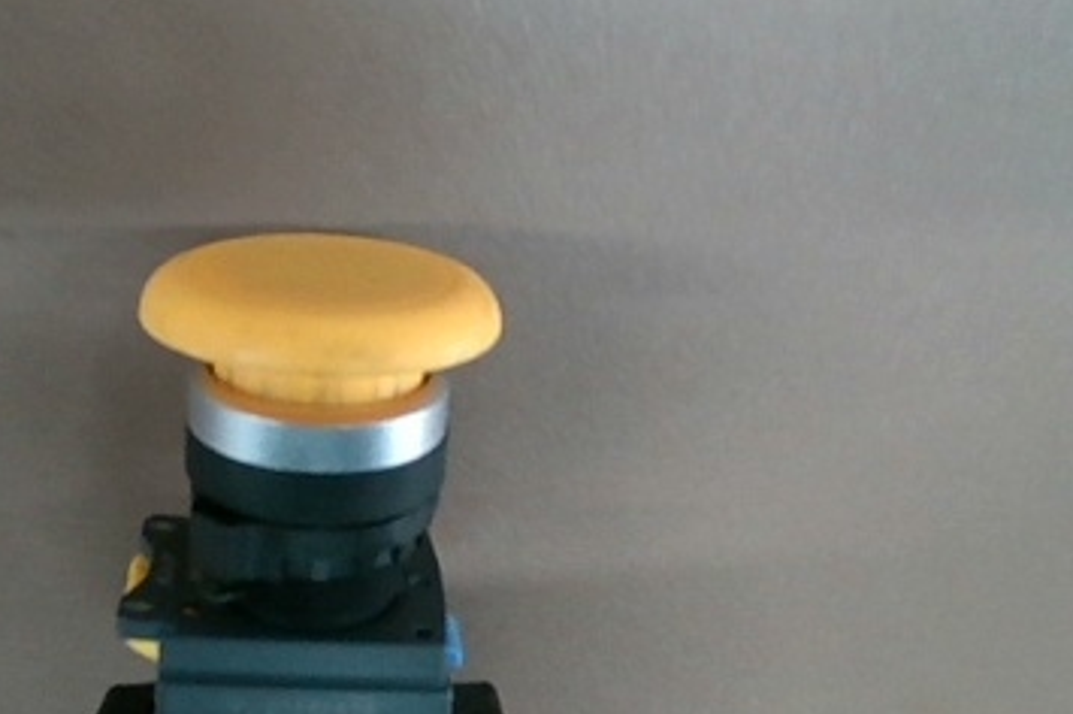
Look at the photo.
Measured from the camera, the yellow button at pixel [294, 316] is 5 inches away.
